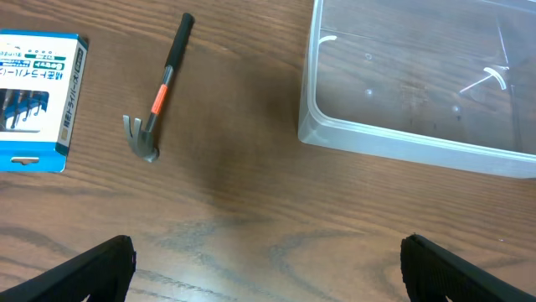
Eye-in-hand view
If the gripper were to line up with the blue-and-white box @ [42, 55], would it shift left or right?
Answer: Left.
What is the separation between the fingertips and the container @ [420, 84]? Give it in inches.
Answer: 13.8 in.
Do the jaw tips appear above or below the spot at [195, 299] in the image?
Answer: Above.
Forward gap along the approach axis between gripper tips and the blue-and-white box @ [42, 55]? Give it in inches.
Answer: 8.9 in.
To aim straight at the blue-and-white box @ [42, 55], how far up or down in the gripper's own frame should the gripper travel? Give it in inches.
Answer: Up 1.5 in.
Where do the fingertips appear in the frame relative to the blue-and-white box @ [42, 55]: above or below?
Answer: Below.
